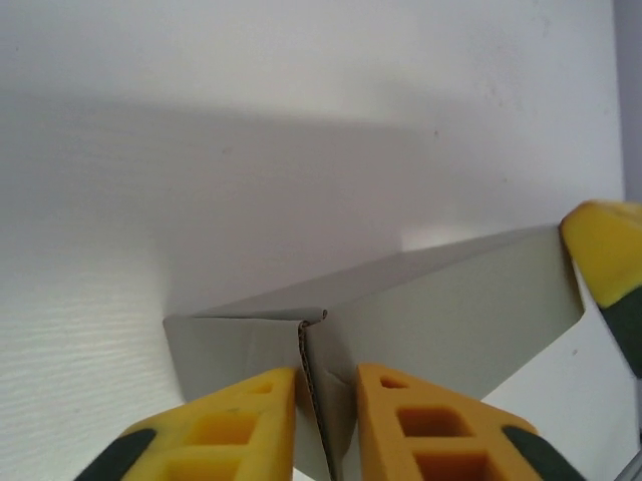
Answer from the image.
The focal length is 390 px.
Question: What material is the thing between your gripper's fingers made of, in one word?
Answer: Cardboard

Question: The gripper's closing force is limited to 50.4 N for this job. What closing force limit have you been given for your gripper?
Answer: The closing force limit is 50.4 N.

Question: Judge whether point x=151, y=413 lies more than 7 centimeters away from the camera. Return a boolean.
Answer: true

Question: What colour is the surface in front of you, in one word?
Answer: White

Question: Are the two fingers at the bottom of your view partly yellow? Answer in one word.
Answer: Yes

